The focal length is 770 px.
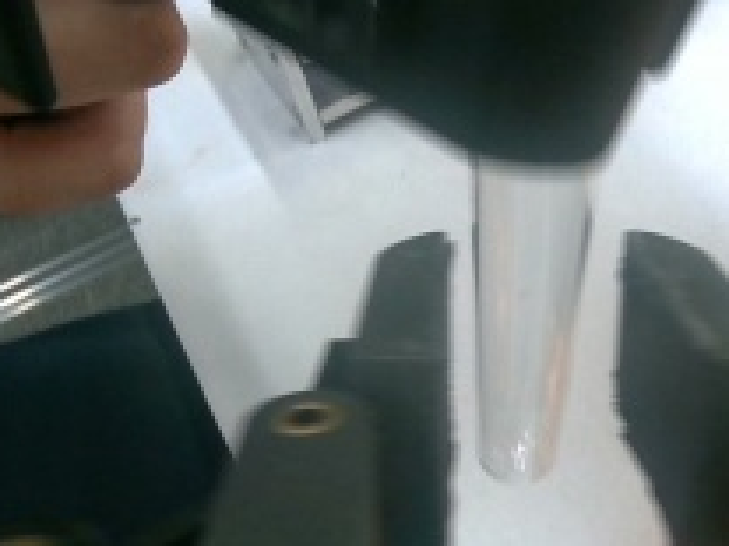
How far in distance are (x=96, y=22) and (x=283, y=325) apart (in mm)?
155

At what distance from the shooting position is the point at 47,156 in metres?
0.144

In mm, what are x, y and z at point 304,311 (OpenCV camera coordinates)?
(-20, 14, 272)

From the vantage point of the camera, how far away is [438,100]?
65mm

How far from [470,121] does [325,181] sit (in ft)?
0.830

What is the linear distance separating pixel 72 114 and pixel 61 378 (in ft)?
0.688

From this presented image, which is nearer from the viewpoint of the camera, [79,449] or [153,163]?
[79,449]

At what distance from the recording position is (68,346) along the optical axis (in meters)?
0.346

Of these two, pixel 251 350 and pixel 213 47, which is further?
pixel 213 47

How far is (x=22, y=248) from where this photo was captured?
1.353 m

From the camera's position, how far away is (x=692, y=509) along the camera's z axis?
0.072 metres

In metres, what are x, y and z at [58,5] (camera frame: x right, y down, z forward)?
(-0.045, -0.040, 0.125)

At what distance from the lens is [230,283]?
291 millimetres

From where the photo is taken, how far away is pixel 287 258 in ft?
0.957

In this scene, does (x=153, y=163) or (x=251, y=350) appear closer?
(x=251, y=350)

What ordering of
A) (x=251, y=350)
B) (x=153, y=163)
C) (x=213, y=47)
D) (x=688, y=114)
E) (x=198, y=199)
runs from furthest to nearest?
(x=213, y=47), (x=153, y=163), (x=198, y=199), (x=688, y=114), (x=251, y=350)

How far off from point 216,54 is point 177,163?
79mm

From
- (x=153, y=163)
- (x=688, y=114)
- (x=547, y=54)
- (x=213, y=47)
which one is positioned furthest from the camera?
(x=213, y=47)

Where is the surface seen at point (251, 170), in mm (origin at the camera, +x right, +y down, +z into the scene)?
(-45, -42, 331)

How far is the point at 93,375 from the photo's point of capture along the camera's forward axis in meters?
0.329

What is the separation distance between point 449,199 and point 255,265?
0.076m

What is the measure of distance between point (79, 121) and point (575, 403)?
15.0 cm

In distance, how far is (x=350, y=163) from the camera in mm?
318
